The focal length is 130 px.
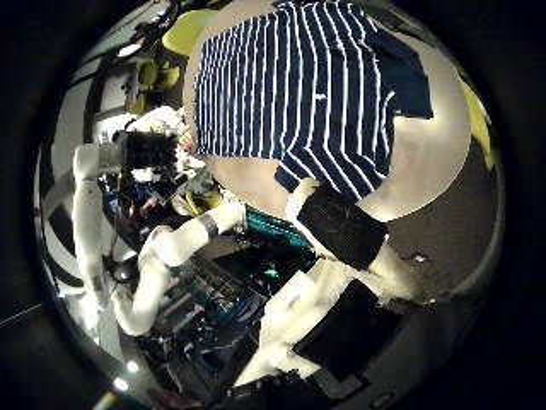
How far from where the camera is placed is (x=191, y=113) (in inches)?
14.86

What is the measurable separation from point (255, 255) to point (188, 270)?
16.844ft

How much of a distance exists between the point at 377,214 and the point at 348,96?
0.725 feet

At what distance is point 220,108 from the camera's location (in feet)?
0.977

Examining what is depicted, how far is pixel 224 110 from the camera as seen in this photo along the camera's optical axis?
0.295m

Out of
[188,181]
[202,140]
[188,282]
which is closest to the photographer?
[202,140]

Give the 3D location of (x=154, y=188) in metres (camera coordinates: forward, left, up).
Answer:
(0.311, 0.351, 0.040)

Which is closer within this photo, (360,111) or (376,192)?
(360,111)

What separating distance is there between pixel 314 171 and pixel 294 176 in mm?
43

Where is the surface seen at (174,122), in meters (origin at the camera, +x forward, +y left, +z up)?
(0.653, 0.632, 0.538)

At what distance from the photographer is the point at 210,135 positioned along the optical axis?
35.7cm

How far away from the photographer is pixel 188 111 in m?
0.384

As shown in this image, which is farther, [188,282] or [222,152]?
[188,282]

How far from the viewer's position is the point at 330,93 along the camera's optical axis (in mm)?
166

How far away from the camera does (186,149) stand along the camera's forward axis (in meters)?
0.690

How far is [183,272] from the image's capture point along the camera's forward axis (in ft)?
12.809

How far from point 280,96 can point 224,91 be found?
0.575 feet

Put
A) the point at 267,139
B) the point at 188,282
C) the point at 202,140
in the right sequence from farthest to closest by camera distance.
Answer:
1. the point at 188,282
2. the point at 202,140
3. the point at 267,139

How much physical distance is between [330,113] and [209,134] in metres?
0.350

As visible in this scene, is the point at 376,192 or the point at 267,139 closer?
the point at 376,192

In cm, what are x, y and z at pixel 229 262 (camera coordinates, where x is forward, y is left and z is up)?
(40.3, 13.3, -20.5)

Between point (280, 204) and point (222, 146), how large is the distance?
0.778ft

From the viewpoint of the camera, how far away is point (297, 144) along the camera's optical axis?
232 mm
